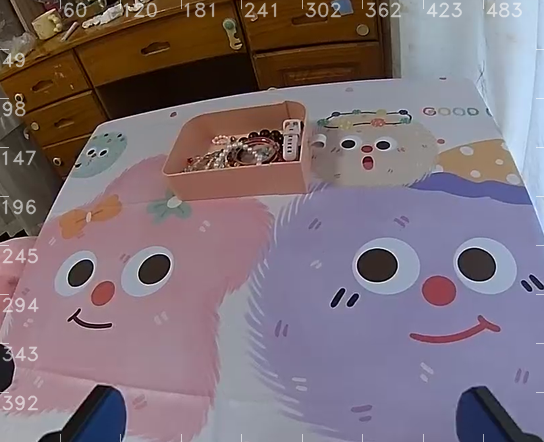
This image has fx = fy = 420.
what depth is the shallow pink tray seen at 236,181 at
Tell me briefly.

Roughly 0.489 m.

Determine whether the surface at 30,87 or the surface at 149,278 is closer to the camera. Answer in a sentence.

The surface at 149,278 is closest.

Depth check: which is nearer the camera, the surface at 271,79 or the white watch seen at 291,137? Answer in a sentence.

It looks like the white watch seen at 291,137 is nearer.

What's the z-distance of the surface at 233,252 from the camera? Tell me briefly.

Looks like 0.452 m.

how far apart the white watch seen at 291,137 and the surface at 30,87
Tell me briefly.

Around 1.100 m.

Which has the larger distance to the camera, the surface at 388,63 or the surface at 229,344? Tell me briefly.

the surface at 388,63

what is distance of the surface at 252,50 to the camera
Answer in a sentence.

I'd say 1.039 m.

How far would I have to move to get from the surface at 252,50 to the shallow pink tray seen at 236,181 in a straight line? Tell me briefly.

Around 0.686 m.

